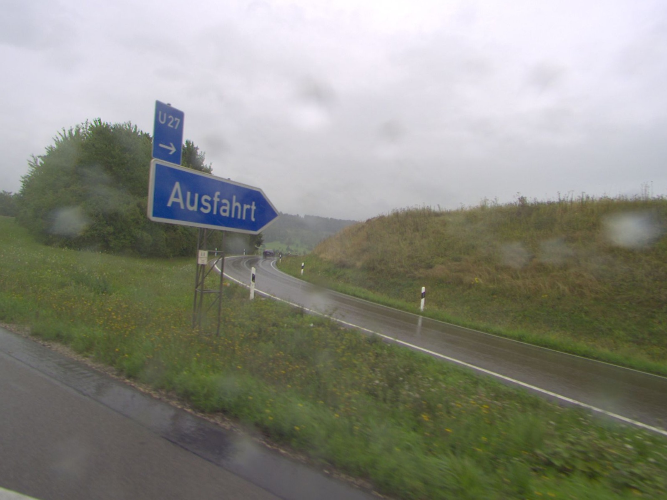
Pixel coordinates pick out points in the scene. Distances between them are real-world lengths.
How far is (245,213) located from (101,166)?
2.78m

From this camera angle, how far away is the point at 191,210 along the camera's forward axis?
711 centimetres

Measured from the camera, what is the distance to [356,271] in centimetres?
3104

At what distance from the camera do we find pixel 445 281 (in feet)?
72.8

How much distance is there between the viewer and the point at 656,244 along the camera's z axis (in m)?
17.5

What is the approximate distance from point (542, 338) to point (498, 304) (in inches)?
225

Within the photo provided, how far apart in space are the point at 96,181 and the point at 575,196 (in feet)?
81.6

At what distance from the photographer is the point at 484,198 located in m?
30.6

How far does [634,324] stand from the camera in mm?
14185

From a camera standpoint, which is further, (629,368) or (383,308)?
(383,308)

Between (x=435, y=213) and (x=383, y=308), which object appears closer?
(x=383, y=308)

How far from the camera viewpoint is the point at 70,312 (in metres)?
6.31

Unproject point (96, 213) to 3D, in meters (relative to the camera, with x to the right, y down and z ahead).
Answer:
(-3.64, -0.54, 6.22)

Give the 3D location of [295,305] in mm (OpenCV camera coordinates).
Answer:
(-1202, 1675, 12873)

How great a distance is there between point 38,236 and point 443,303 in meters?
29.0

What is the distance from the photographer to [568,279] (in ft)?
58.2

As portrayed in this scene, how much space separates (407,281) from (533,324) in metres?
8.96

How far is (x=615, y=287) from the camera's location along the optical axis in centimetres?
1622

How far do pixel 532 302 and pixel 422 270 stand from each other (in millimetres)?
8106

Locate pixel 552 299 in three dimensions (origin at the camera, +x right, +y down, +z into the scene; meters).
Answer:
(8.97, 1.96, 17.04)

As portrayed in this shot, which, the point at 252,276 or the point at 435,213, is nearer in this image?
the point at 252,276

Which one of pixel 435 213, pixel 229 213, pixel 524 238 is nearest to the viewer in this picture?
pixel 229 213

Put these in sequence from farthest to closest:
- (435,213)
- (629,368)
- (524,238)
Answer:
(435,213), (524,238), (629,368)
